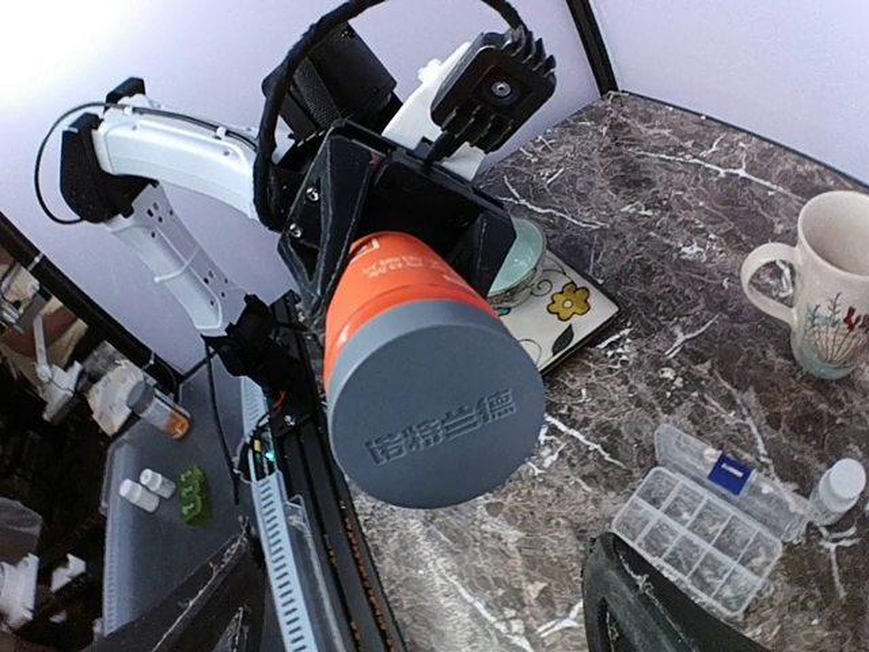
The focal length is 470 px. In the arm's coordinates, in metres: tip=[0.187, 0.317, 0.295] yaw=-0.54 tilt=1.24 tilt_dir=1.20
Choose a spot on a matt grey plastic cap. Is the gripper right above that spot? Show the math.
Matt grey plastic cap: pixel (439, 397)
Where the gripper would land: (594, 633)
Error right in the image ≈ 0.012 m, ignoring height (the point only appears left of the landing spot because of the viewpoint)
Error up in the image ≈ 0.031 m
Image right, in the arm's axes = (cos(yaw), sin(yaw)) = (cos(-0.54), sin(-0.54)) = (0.858, -0.514)
Image up, in the arm's axes = (-sin(yaw), cos(yaw)) = (0.514, 0.858)
Move = error right × image right + error up × image up = 0.012 × (0.858, -0.514) + 0.031 × (0.514, 0.858) = (0.026, 0.020) m
Goal = tip + move = (0.187, 0.317) + (0.026, 0.020) = (0.213, 0.337) m
Distance to move = √(0.026² + 0.020²) = 0.033 m
Lined up (within 0.02 m)? 0.033 ≥ 0.02, so no
